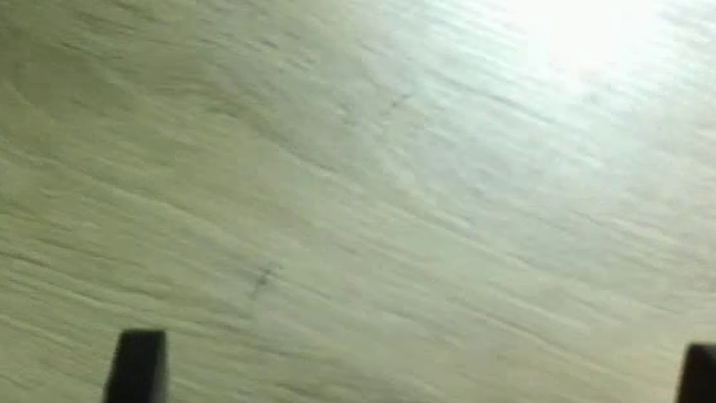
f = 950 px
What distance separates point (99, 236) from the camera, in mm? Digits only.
326

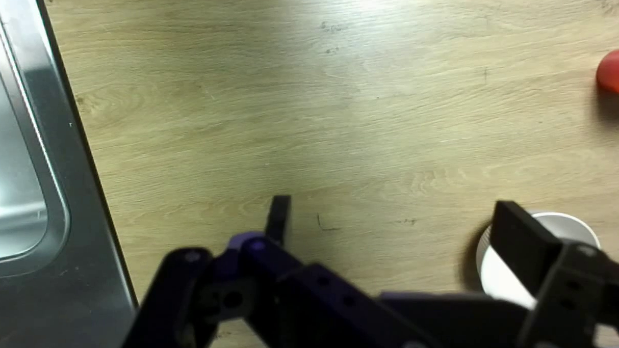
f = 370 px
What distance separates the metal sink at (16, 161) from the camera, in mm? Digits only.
490

